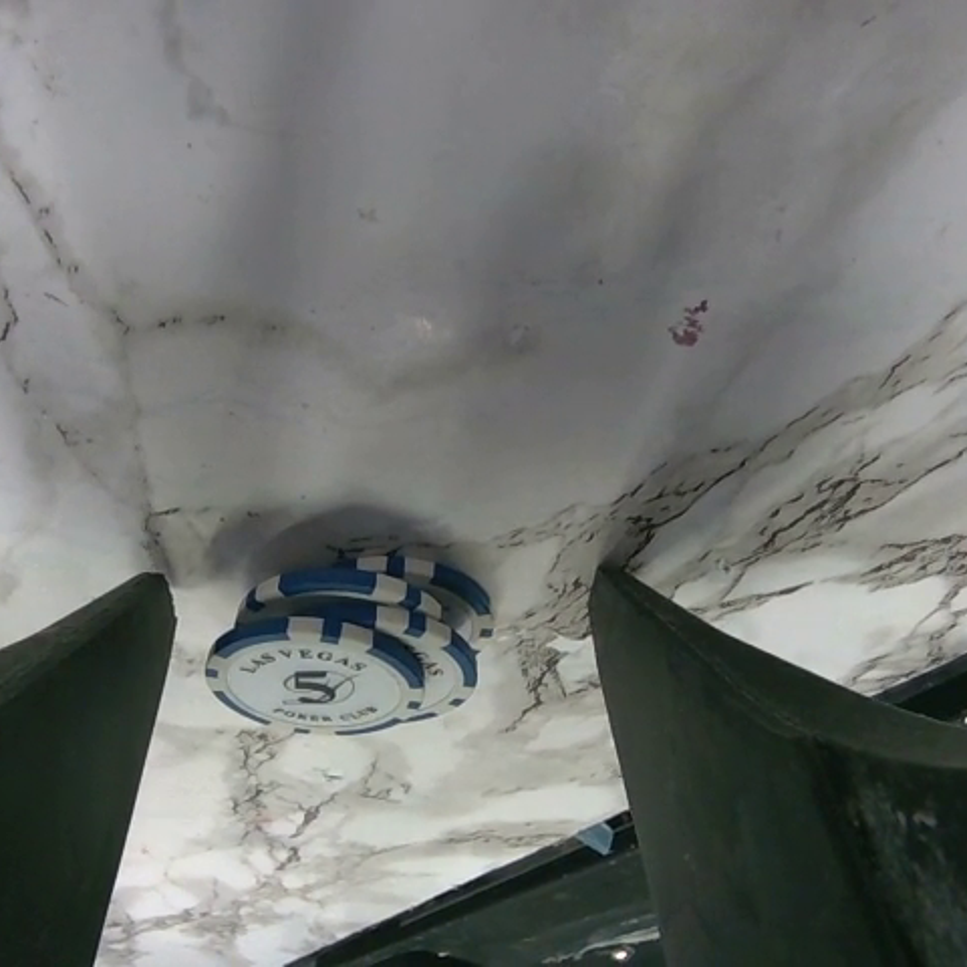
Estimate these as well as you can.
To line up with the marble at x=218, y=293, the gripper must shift left.
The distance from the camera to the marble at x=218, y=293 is 10 cm.
